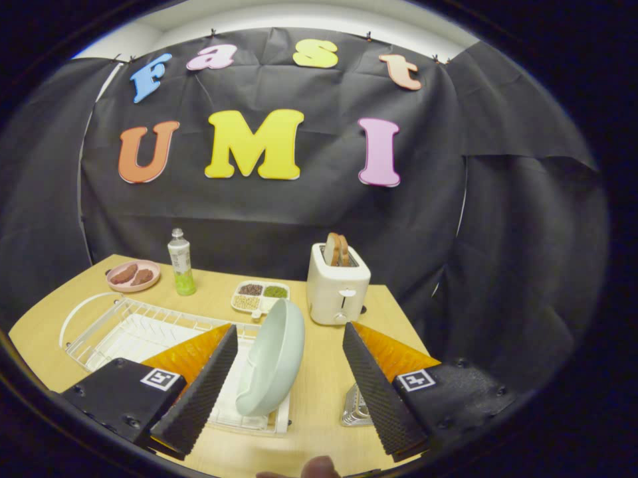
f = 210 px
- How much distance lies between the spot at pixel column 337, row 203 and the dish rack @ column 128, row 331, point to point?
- 77.3 cm
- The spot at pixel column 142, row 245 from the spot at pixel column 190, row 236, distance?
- 25.6 cm
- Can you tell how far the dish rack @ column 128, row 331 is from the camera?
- 27.7 cm
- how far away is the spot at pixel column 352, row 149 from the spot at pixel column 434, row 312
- 89.9 cm
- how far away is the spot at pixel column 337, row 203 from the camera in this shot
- 75.5 cm
